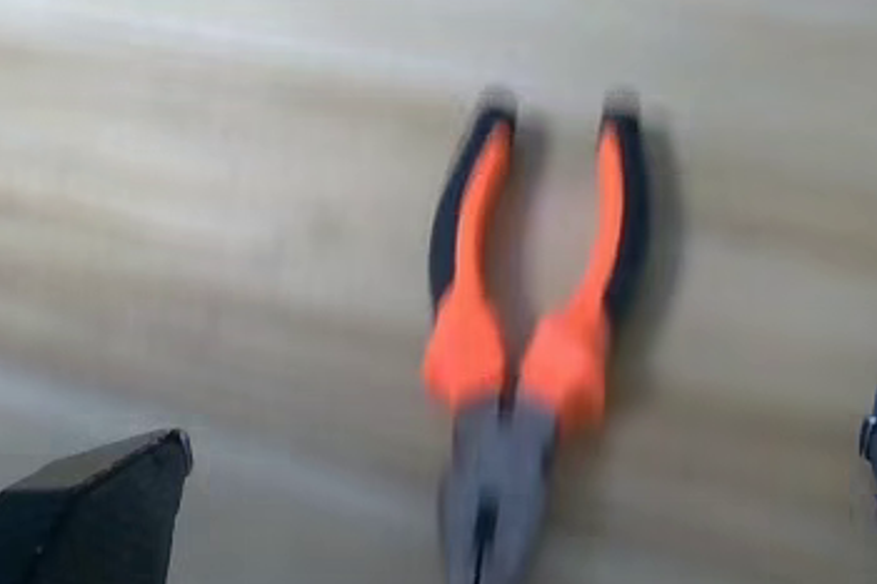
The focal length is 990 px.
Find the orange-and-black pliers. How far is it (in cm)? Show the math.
Position in the image: (535, 400)
Endpoints: (426, 358), (606, 369)
Apparent size = √((606 − 426)² + (369 − 358)²) = 180 px
Actual size ≈ 4.0 cm
Depth = focal length × actual size / apparent size = 990 × 4.0 / 180 = 22.0 cm
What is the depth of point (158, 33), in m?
0.32
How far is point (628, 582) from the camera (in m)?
0.21
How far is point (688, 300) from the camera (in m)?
0.24
